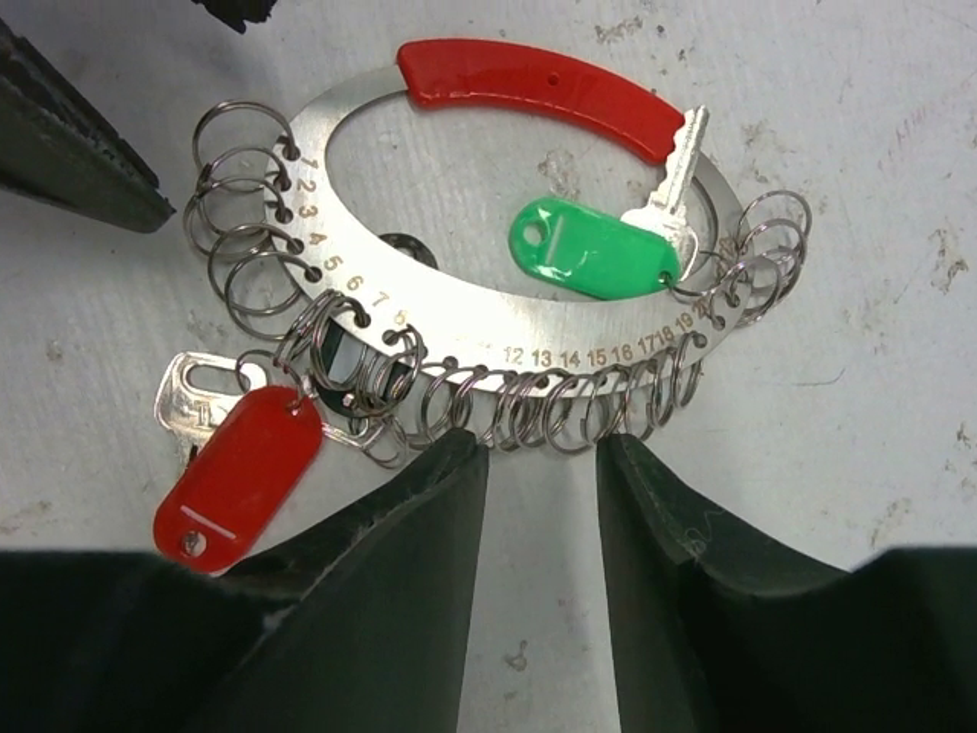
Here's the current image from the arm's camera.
Sweeping upward from the bottom border of the picture, would the green key near column 577, row 248 be reached before the red-headed key near column 222, row 503?
=> No
A bar sliding in from the left side of the image would reach which one last, the red-headed key near column 222, row 503 or the green key near column 577, row 248?
=> The green key
If the image were flipped only top to bottom, which side of the red-headed key near column 222, row 503 would the green key near column 577, row 248 be on, right or left?
=> Right
In standard image coordinates, where y grows downward, which of the green key near column 577, row 248 or the red-headed key near column 222, row 503 has the larger y value?
=> The red-headed key
